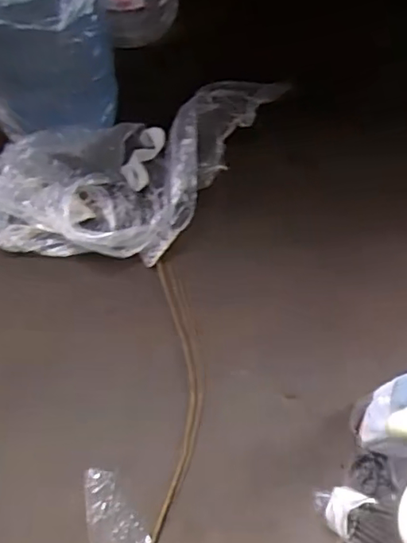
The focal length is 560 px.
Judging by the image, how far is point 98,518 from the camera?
1018mm

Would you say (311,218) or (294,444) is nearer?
(294,444)

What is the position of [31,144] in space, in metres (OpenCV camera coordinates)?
(-0.377, -0.278, 1.252)

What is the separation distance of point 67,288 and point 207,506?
0.558 m

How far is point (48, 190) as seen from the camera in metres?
1.236

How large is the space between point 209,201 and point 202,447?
0.550 m

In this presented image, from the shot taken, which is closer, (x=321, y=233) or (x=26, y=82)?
(x=26, y=82)

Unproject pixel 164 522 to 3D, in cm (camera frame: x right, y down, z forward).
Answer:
(-7.1, 45.4, 99.7)

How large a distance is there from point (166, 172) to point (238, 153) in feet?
0.616

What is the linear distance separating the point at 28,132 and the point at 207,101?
0.420m

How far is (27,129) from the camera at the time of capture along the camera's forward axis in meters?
1.285

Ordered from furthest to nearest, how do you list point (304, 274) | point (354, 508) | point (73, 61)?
point (304, 274), point (73, 61), point (354, 508)

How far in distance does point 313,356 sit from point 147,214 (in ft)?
1.554

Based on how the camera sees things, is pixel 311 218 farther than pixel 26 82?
Yes

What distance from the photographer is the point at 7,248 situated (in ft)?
3.999

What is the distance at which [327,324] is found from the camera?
120.1 centimetres

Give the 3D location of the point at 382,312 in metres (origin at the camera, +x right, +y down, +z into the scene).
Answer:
(0.389, 0.088, 1.223)

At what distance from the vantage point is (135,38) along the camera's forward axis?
1461 mm

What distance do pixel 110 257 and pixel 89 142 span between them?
0.856ft

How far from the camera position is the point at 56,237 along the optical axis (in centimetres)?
120.5

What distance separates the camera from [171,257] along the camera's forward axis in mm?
1211

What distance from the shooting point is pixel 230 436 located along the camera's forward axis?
1.057 metres

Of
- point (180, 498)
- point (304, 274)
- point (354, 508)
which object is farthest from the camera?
point (304, 274)
